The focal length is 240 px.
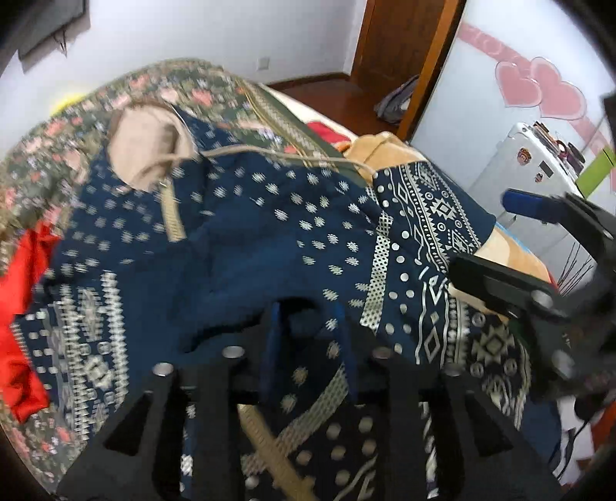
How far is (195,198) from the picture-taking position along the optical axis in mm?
189

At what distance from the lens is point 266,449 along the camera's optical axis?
10.7cm

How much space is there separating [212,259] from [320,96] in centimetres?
172.8

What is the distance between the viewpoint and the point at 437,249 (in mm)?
233

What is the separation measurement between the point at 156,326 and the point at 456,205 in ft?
1.18

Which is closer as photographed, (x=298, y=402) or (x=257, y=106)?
(x=298, y=402)

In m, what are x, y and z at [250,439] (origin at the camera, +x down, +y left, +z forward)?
(0.123, 0.037, 0.112)

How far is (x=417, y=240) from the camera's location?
0.23m

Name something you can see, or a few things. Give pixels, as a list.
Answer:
- white appliance (539,162)

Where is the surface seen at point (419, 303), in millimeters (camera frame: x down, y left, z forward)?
(49, -100, 192)

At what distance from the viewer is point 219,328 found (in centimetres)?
15.8

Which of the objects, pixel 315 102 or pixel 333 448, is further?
pixel 315 102

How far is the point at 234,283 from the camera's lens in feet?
0.60

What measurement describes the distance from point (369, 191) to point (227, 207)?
0.16 m

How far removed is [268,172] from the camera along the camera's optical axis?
0.23m

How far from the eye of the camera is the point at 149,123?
217 millimetres

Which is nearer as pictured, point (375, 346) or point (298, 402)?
point (375, 346)

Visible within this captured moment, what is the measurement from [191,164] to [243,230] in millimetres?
80
